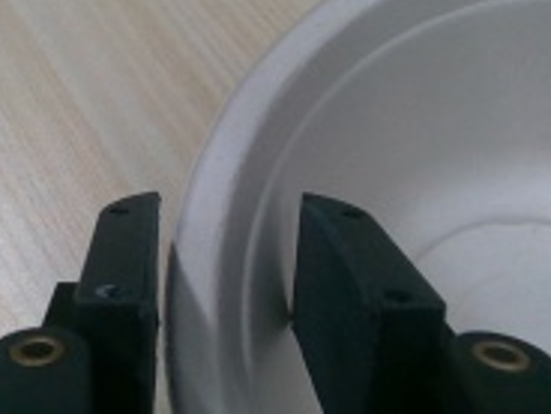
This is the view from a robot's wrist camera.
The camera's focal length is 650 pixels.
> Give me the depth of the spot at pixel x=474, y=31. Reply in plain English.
Along the camera's viewing axis, the spot at pixel x=474, y=31 is 11.3 cm out.
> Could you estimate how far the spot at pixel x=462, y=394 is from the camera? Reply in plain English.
Along the camera's viewing axis, the spot at pixel x=462, y=394 is 6.6 cm out.
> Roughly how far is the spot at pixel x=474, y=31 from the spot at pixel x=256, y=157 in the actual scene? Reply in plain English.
A string stretched from the spot at pixel x=474, y=31 to the spot at pixel x=256, y=157 would measure 4.6 cm.
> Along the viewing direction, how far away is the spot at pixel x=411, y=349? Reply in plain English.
Looking through the camera, the spot at pixel x=411, y=349 is about 7.3 cm away.
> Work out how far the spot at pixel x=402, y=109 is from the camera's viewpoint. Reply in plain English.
Looking through the camera, the spot at pixel x=402, y=109 is about 11.4 cm away.
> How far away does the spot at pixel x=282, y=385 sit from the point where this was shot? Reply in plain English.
The photo places the spot at pixel x=282, y=385 at a depth of 9.7 cm.
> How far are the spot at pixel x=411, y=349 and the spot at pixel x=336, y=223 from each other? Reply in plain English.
From the spot at pixel x=411, y=349 to the spot at pixel x=336, y=223 it is 2.2 cm.
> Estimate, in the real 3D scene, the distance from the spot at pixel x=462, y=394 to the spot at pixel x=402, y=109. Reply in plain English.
The distance of the spot at pixel x=462, y=394 from the spot at pixel x=402, y=109 is about 5.9 cm.
